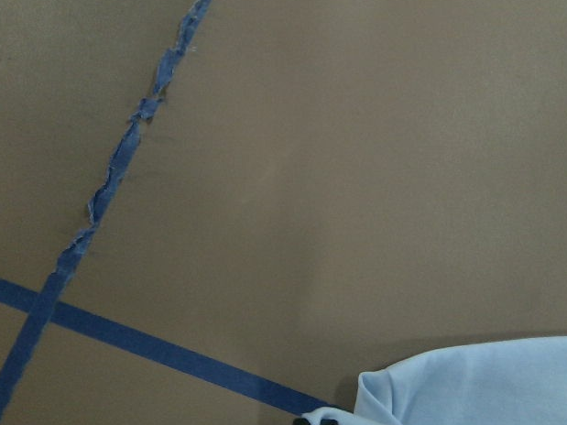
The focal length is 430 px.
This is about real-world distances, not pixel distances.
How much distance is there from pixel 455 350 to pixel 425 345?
0.046 ft

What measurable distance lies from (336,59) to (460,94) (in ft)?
0.24

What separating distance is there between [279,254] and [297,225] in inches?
0.68

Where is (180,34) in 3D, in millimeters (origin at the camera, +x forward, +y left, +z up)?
(237, 57, 99)

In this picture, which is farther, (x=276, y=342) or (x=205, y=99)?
(x=205, y=99)

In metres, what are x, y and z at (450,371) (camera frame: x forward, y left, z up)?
(0.204, -0.080, -0.077)

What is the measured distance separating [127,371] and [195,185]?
3.66 inches

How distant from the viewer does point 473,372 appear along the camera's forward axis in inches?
8.11

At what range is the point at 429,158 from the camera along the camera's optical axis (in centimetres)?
23.4

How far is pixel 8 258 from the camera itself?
7.87 inches

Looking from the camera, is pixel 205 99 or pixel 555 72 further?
pixel 555 72

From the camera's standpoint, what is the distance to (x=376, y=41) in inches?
9.80

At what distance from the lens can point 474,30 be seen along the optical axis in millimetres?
258

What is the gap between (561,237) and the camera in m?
0.23

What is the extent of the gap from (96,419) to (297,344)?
0.310ft

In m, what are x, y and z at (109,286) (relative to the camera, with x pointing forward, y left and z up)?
(0.201, 0.082, -0.035)

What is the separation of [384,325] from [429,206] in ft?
0.22

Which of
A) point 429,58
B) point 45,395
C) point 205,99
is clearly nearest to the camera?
point 45,395

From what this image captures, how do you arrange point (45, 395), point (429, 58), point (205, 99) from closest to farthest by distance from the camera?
point (45, 395) → point (205, 99) → point (429, 58)

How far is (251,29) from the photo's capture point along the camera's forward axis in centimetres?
24.2

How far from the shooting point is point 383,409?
0.622 feet

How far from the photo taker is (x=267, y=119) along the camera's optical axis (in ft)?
0.75
